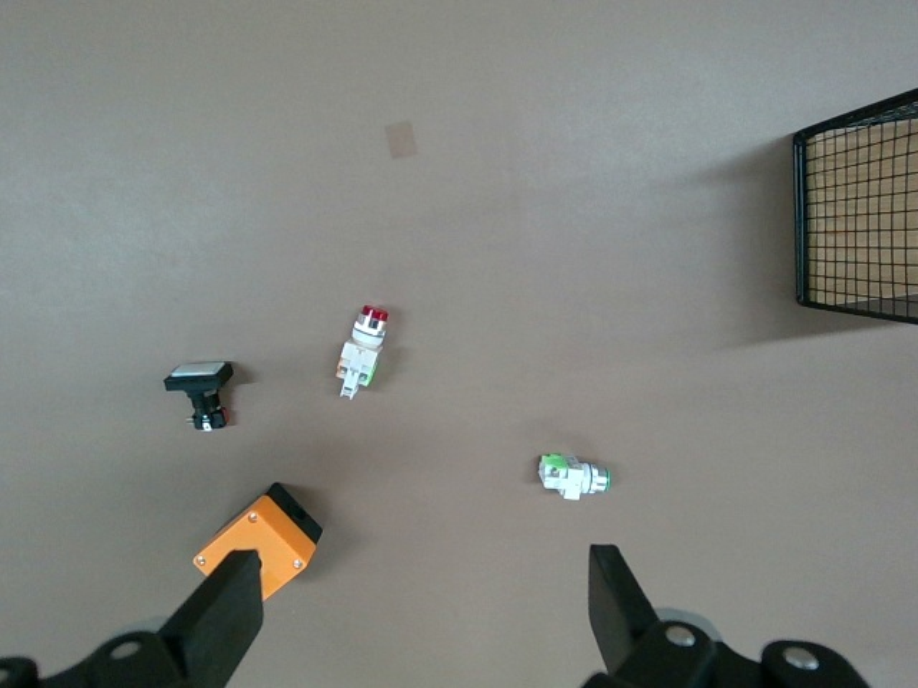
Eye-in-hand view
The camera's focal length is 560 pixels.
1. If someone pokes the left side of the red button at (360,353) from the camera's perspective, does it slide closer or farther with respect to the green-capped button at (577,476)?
closer
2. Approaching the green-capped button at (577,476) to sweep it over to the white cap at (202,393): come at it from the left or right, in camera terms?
right
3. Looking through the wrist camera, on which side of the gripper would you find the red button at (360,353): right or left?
left
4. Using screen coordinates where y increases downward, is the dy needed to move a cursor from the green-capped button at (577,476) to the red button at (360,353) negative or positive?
negative
